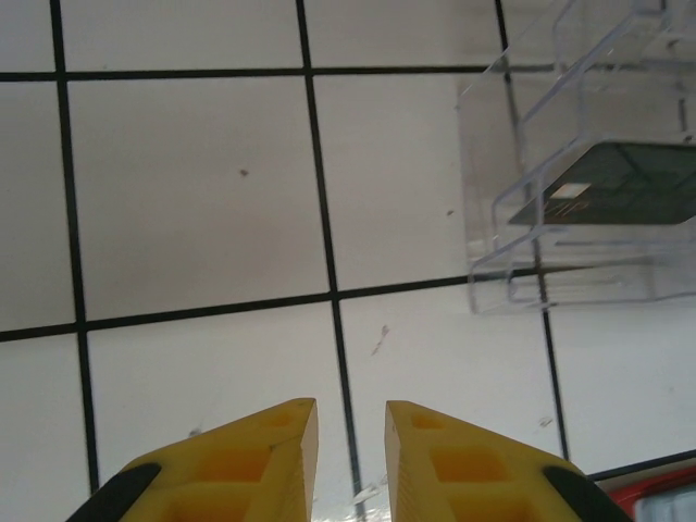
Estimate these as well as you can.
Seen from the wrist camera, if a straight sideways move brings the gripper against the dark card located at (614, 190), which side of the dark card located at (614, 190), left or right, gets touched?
left

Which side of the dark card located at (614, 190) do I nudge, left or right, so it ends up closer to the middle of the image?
right

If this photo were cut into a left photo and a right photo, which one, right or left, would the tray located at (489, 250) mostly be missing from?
left

